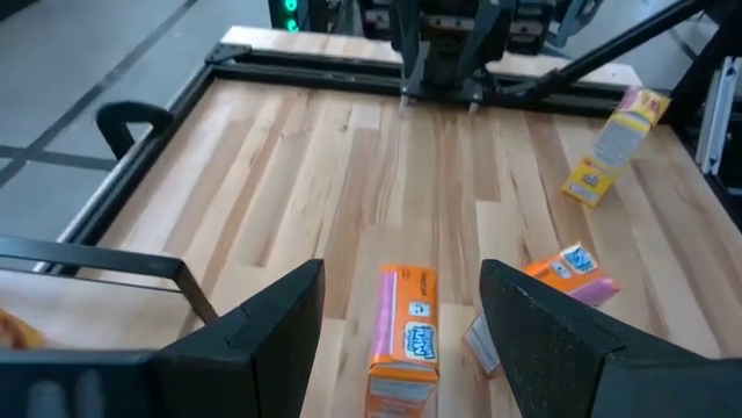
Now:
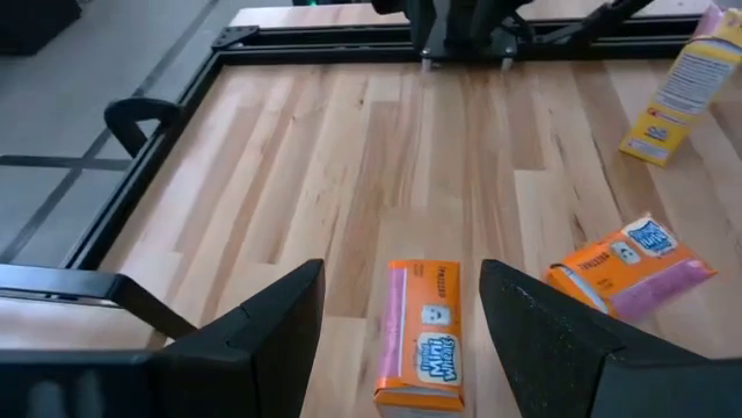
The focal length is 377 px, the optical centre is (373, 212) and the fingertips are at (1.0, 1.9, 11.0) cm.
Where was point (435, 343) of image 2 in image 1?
[418, 330]
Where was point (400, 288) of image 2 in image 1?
[391, 287]
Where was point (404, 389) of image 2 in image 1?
[393, 364]
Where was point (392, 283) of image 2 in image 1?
[384, 283]
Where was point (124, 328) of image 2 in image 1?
[164, 308]
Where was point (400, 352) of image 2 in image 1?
[391, 335]
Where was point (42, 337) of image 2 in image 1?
[83, 317]
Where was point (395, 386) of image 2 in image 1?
[387, 361]
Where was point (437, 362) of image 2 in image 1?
[420, 345]
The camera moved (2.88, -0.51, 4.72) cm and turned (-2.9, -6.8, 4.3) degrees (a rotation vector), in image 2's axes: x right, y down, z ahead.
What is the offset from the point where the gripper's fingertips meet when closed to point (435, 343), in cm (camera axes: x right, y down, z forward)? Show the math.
In image 1: (418, 330)
Lens distortion: small
Corrected for the turn = (418, 330) rotated by (2.9, 6.8, -4.3) degrees = (471, 306)
Shift in y = 306 − 343 = -37 px
Pixels from centre = 306 − 212 = 94 px
Depth = (focal length × move down − pixels from centre × move ahead) ÷ shift = (377 × (-0.51) − 94 × 4.72) ÷ (-37) = (-192.27 − 443.68) ÷ (-37) = -635.95 ÷ (-37) = 17.2 cm
Right of the camera = (x − centre x) × depth ÷ focal length = (435 − 373) × 17.2 ÷ 377 = 2.8 cm
Down from the camera = (y − centre y) × depth ÷ focal length = (343 − 212) × 17.2 ÷ 377 = 6.0 cm
From the fingertips = (right, down, depth) − fingertips = (2.8, 6.0, 17.2) − (1.0, 1.9, 11.0) = (1.8, 4.1, 6.2) cm
Between the fingers? no
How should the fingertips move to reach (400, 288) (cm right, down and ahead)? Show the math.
In image 1: (391, 287)
Lens distortion: small
Corrected for the turn = (391, 287) rotated by (2.9, 6.8, -4.3) degrees = (441, 265)
Shift in x = 441 − 400 = 41 px
Pixels from centre = 441 − 373 = 68 px
Depth = (focal length × move right − pixels from centre × move ahead) ÷ shift = (377 × 2.88 − 68 × 4.72) ÷ 41 = (1085.76 − 320.96) ÷ 41 = 764.8 ÷ 41 = 18.7 cm
Right of the camera = (x − centre x) × depth ÷ focal length = (400 − 373) × 18.7 ÷ 377 = 1.3 cm
Down from the camera = (y − centre y) × depth ÷ focal length = (288 − 212) × 18.7 ÷ 377 = 3.8 cm
From the fingertips = (right, down, depth) − fingertips = (1.3, 3.8, 18.7) − (1.0, 1.9, 11.0) = (0.3, 1.9, 7.7) cm
Between the fingers? no
